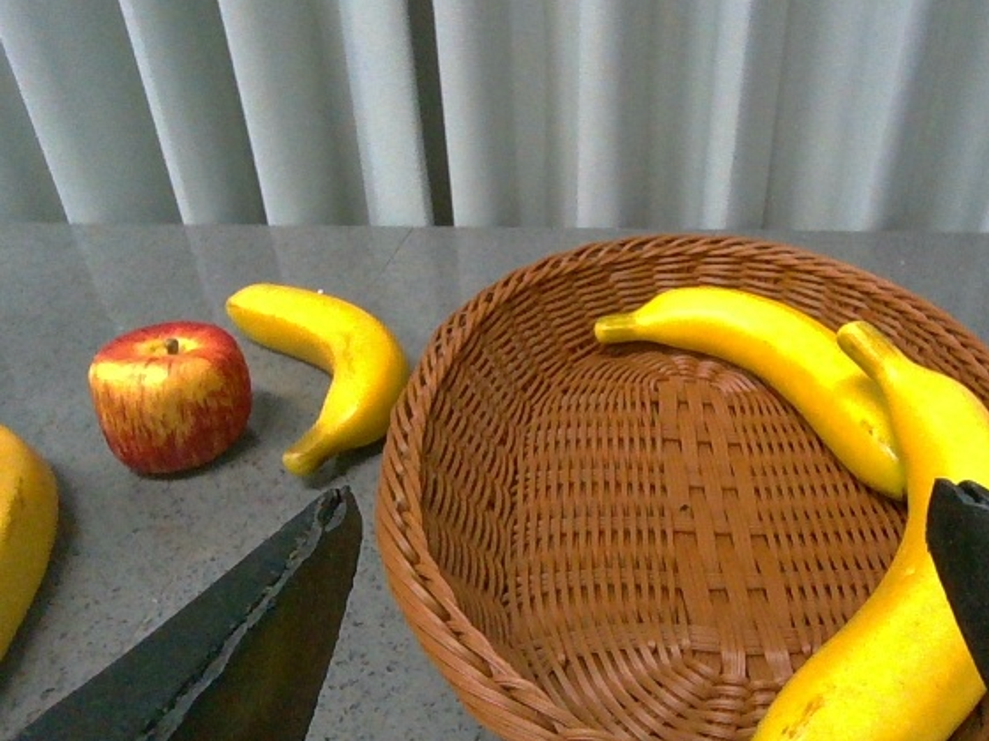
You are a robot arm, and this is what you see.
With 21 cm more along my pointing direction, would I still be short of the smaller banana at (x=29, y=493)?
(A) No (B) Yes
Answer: (A)
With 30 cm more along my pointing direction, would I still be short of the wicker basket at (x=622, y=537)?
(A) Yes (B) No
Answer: (B)
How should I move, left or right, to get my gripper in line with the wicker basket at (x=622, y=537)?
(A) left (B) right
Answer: (B)
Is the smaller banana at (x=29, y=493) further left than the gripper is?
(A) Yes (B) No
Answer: (A)
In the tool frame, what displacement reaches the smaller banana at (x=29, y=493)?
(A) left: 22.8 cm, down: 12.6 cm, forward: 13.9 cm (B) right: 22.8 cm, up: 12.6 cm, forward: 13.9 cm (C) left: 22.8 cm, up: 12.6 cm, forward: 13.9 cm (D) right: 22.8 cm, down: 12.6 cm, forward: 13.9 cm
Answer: (A)
